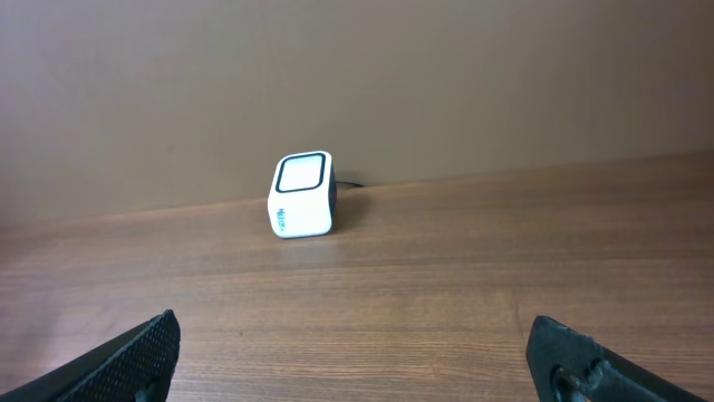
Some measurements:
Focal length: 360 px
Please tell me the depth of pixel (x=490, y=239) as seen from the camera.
Looking through the camera, pixel (x=490, y=239) is about 433 mm away.
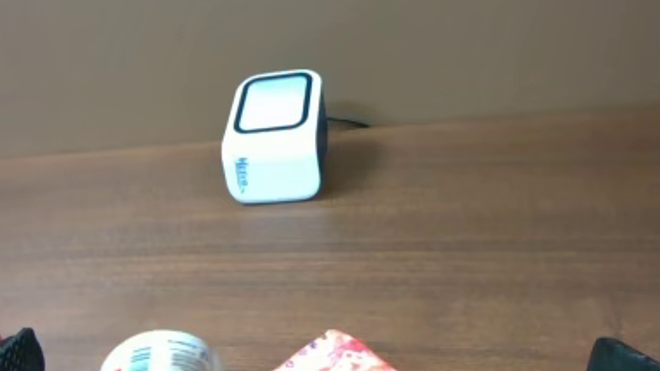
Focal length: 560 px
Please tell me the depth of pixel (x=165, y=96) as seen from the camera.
Looking through the camera, pixel (x=165, y=96) is about 660 mm away.
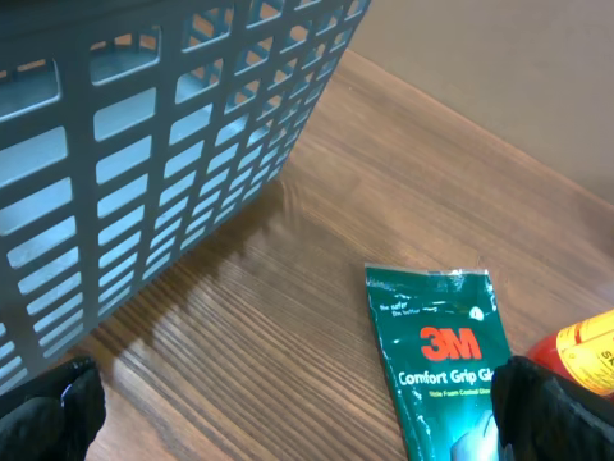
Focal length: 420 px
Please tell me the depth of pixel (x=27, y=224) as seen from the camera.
Looking through the camera, pixel (x=27, y=224) is about 145 mm away.
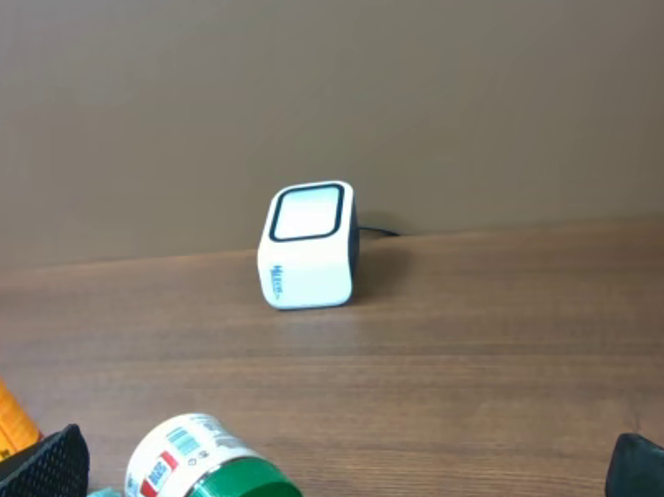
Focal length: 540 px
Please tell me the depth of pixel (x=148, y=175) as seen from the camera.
Looking through the camera, pixel (x=148, y=175) is about 676 mm away.
